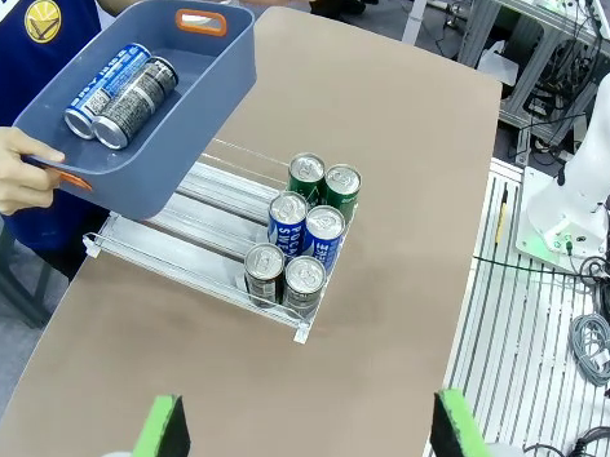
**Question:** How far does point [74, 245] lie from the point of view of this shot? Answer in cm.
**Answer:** 83.8

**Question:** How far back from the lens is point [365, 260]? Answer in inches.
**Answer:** 29.3

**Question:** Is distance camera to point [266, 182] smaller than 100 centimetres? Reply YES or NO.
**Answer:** YES

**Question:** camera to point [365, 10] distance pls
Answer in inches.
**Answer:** 100.4

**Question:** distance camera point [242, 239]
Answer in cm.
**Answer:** 73.4

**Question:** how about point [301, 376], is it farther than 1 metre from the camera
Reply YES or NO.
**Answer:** NO

